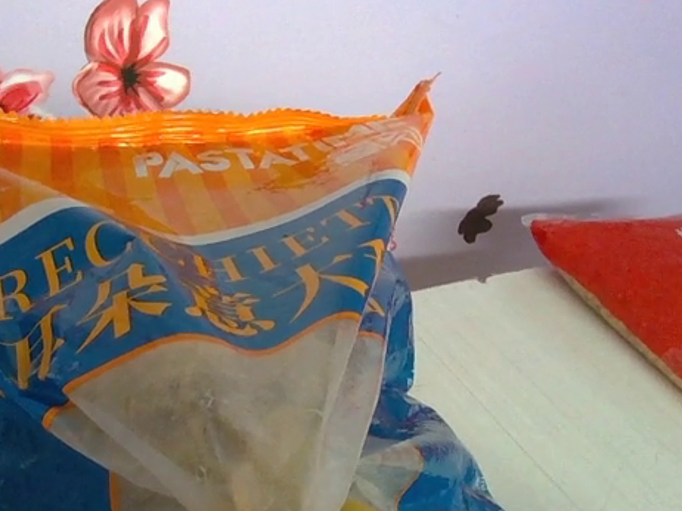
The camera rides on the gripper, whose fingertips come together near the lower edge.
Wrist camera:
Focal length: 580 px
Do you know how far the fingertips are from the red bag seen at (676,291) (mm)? 277 mm.
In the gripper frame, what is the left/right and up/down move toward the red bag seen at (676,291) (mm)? Right 193 mm and down 54 mm.
